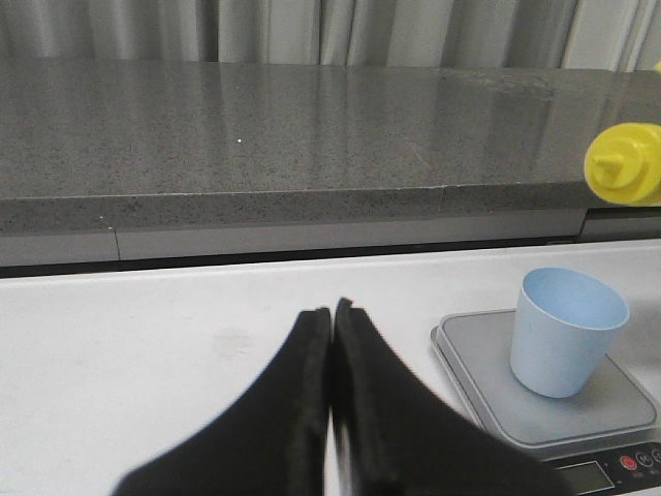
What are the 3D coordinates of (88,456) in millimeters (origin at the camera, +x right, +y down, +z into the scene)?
(-179, 170, 375)

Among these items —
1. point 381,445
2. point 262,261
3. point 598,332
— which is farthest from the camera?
point 262,261

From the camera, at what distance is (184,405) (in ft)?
1.379

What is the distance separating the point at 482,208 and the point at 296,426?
58.7 cm

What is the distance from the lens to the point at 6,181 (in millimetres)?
538

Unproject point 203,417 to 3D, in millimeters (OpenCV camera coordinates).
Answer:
(-102, 155, 410)

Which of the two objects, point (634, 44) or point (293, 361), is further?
point (634, 44)

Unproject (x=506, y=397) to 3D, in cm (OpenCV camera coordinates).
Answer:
(13.7, 13.4, 39.8)

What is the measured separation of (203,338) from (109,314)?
10.3 cm

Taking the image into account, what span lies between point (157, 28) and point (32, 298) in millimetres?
711

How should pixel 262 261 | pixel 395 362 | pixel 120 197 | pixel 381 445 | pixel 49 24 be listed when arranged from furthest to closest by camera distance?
1. pixel 49 24
2. pixel 262 261
3. pixel 120 197
4. pixel 395 362
5. pixel 381 445

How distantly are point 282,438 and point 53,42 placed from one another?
115.5 centimetres

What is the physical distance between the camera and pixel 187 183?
0.562m

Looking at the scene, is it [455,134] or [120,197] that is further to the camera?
[455,134]

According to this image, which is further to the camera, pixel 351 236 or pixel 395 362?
pixel 351 236

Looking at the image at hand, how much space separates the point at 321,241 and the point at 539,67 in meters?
0.905

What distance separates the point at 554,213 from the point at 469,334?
28.8 cm

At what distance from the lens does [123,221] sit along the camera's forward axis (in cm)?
54.1

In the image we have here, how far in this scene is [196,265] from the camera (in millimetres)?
594

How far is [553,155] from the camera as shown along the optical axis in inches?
27.74

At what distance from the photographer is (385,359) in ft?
0.306

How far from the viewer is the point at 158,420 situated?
1.332 feet

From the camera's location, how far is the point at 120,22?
1015mm
